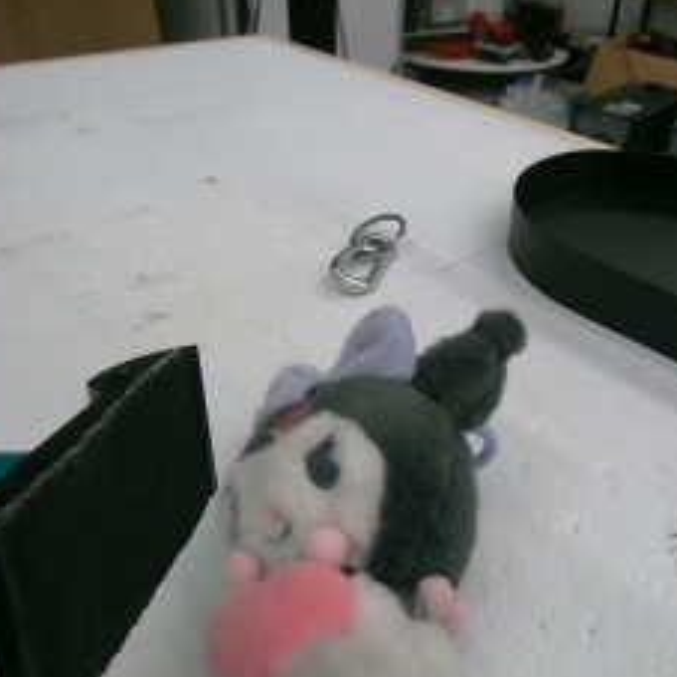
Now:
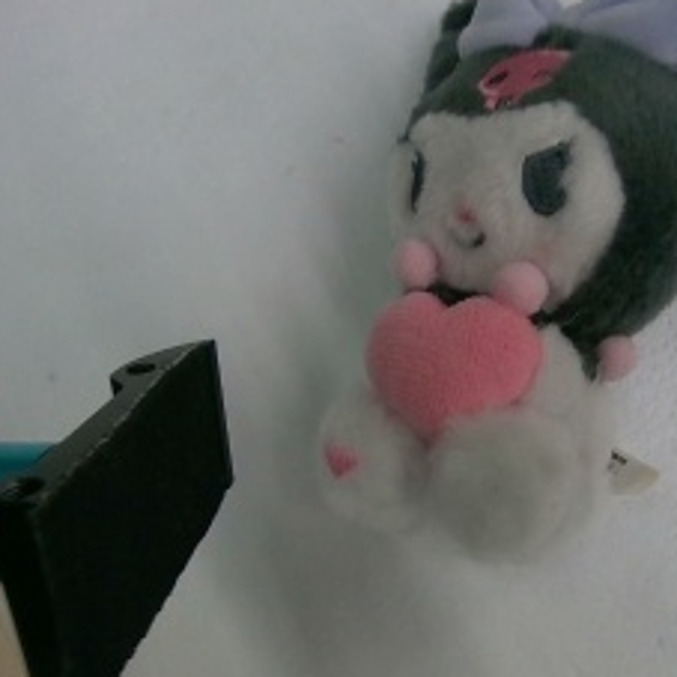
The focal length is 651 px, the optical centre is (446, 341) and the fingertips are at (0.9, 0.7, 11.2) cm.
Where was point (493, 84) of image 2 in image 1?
[279, 426]
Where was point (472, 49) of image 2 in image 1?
[266, 414]
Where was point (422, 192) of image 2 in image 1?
[238, 515]
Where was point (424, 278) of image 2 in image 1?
[250, 577]
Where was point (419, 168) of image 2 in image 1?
[235, 503]
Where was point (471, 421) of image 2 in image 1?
[294, 653]
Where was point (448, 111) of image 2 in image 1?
[250, 454]
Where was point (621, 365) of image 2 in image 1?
[442, 599]
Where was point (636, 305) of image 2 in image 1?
[433, 542]
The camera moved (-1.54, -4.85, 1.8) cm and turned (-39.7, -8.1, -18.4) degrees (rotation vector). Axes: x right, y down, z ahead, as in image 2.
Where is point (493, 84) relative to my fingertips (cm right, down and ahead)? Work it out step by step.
In image 1: (279, 426)
Lens distortion: small
Without the rotation = (279, 426) rotated by (39.7, 8.1, 18.4) degrees = (416, -114)
Disparity in y = -114 − 84 = -198 px
Pixels from centre = -114 − 341 = -455 px
Depth = (focal length × move down − pixels from centre × move ahead) ÷ disparity = (651 × (-4.85) − (-455) × 1.8) ÷ (-198) = (-3157.35 − (-819)) ÷ (-198) = -2338.35 ÷ (-198) = 11.8 cm
Right of the camera = (x − centre x) × depth ÷ focal length = (493 − 446) × 11.8 ÷ 651 = 0.9 cm
Down from the camera = (y − centre y) × depth ÷ focal length = (84 − 341) × 11.8 ÷ 651 = -4.7 cm
From the fingertips = (right, down, depth) − fingertips = (0.9, -4.7, 11.8) − (0.9, 0.7, 11.2) = (0.0, -5.4, 0.6) cm
Between the fingers? no
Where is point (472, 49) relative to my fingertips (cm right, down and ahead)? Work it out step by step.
In image 1: (266, 414)
Lens distortion: small
Without the rotation = (266, 414) rotated by (39.7, 8.1, 18.4) degrees = (404, -136)
Disparity in y = -136 − 49 = -185 px
Pixels from centre = -136 − 341 = -477 px
Depth = (focal length × move down − pixels from centre × move ahead) ÷ disparity = (651 × (-4.85) − (-477) × 1.8) ÷ (-185) = (-3157.35 − (-858.6)) ÷ (-185) = -2298.75 ÷ (-185) = 12.4 cm
Right of the camera = (x − centre x) × depth ÷ focal length = (472 − 446) × 12.4 ÷ 651 = 0.5 cm
Down from the camera = (y − centre y) × depth ÷ focal length = (49 − 341) × 12.4 ÷ 651 = -5.6 cm
From the fingertips = (right, down, depth) − fingertips = (0.5, -5.6, 12.4) − (0.9, 0.7, 11.2) = (-0.4, -6.3, 1.2) cm
Between the fingers? no
